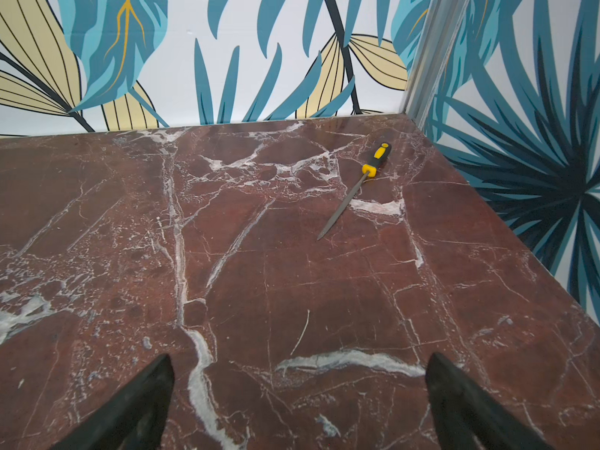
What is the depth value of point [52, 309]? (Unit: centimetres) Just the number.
19.6
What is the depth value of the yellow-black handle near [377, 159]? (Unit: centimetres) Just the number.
31.6
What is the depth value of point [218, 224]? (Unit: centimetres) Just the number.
25.7
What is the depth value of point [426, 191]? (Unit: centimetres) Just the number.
30.0
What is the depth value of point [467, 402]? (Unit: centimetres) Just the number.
7.4
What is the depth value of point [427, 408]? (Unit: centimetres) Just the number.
16.5
